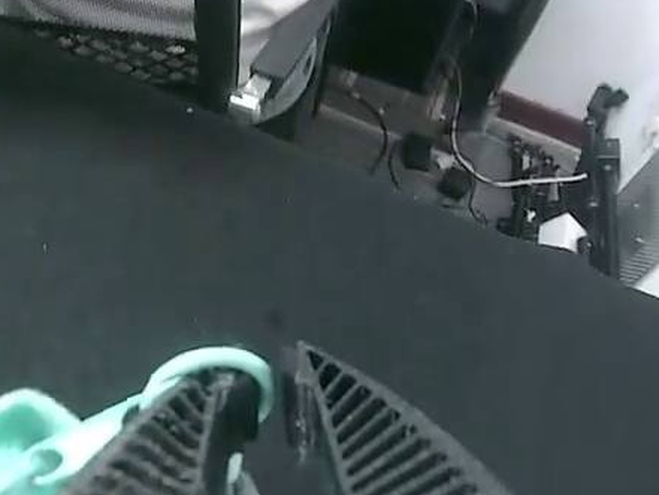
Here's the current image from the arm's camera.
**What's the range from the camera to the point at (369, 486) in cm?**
9.4 cm

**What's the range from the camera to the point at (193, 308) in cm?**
37.2 cm

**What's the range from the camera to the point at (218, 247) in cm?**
40.3 cm

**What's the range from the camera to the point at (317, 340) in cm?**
37.7 cm

